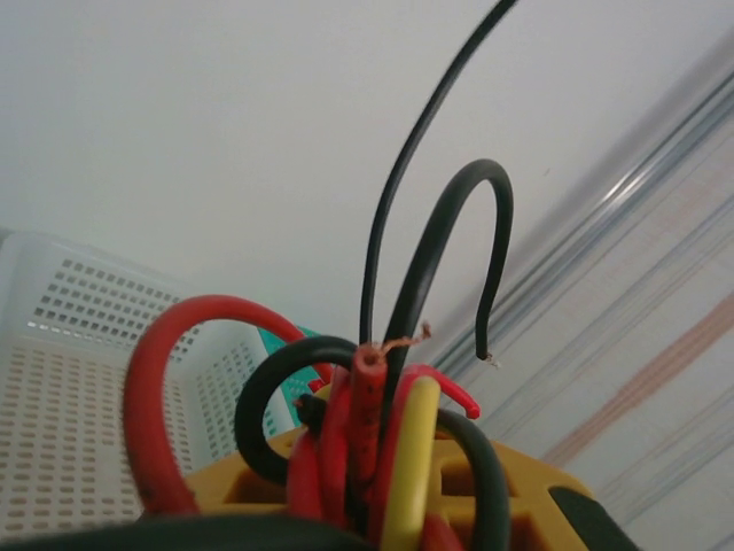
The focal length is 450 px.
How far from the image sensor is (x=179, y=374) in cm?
53.5

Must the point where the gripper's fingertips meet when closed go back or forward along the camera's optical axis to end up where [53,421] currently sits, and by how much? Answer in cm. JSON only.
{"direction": "forward", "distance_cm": 29.1}

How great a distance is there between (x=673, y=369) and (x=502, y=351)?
0.269 m

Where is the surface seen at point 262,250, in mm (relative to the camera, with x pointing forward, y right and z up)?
(604, -135, 29)

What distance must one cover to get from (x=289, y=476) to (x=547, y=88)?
72.5 cm

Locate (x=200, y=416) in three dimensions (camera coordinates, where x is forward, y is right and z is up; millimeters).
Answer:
(500, -182, -161)

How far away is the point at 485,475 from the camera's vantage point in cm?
6.2

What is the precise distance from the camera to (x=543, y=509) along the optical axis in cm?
5.7

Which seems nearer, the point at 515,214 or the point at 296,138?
the point at 296,138

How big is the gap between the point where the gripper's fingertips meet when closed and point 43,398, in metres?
0.423

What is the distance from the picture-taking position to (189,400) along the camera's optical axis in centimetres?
51.6

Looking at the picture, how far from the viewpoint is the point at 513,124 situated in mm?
673

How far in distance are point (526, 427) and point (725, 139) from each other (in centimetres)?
57.9

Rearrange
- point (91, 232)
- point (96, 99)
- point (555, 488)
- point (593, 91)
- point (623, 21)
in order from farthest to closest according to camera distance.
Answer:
point (593, 91) → point (623, 21) → point (91, 232) → point (96, 99) → point (555, 488)

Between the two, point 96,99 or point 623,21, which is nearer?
point 96,99

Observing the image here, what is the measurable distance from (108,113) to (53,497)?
0.343 metres

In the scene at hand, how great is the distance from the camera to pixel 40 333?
17.17 inches

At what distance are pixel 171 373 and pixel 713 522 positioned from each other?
719mm

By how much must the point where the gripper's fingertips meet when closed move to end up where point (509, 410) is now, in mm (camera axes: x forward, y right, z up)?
(700, 262, -211)

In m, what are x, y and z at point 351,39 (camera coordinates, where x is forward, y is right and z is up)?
(0.489, -0.012, 0.256)

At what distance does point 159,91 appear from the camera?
1.449 feet

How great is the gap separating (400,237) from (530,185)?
26.2 centimetres

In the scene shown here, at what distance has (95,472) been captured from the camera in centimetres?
37.7

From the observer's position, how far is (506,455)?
7.1cm

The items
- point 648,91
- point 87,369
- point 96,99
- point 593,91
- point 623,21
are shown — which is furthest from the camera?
point 648,91

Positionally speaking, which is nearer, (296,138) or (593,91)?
(296,138)

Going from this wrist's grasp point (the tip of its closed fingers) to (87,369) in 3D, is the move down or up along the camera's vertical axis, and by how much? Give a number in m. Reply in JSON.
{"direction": "down", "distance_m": 0.064}
